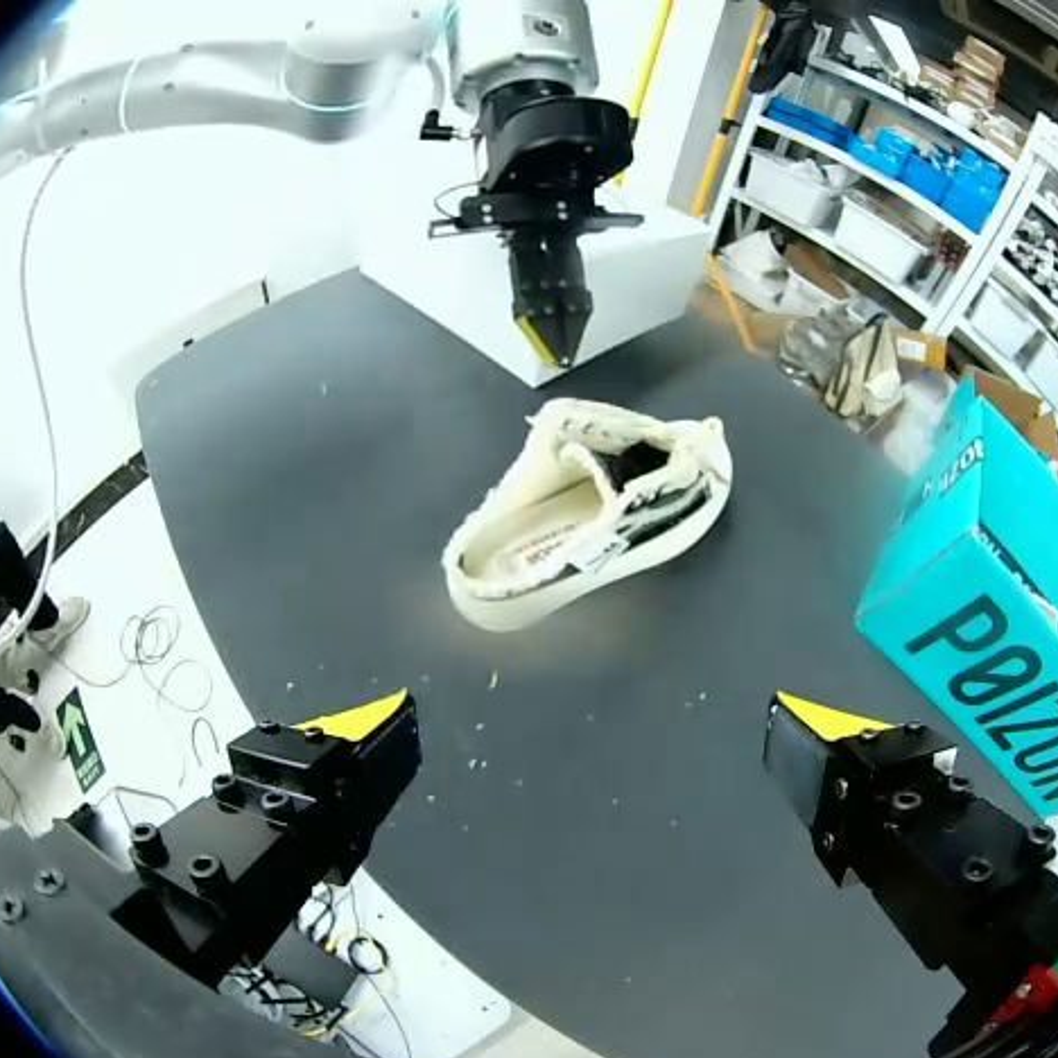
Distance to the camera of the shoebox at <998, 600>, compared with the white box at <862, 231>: closer.
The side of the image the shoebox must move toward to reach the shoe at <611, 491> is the left.
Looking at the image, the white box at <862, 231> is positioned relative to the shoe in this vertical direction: up.
